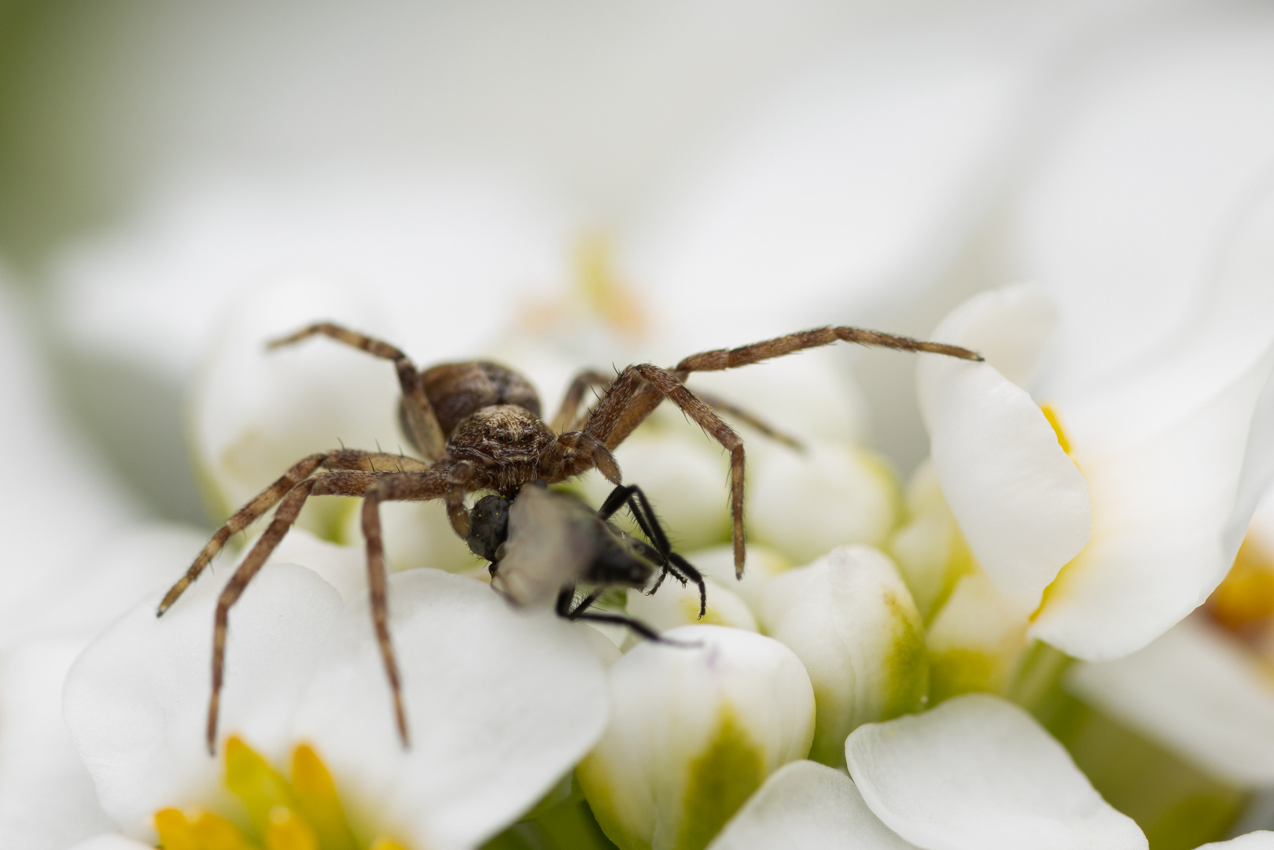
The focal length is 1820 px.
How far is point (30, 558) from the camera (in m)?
0.049
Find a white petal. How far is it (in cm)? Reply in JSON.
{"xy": [1002, 449], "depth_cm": 3.2}
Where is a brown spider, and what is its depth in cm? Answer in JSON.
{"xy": [488, 456], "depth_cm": 3.9}
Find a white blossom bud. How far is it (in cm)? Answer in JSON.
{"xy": [851, 642], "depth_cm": 3.3}
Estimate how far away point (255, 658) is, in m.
0.032
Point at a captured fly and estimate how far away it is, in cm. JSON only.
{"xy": [572, 549], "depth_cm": 3.2}
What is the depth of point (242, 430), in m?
0.040
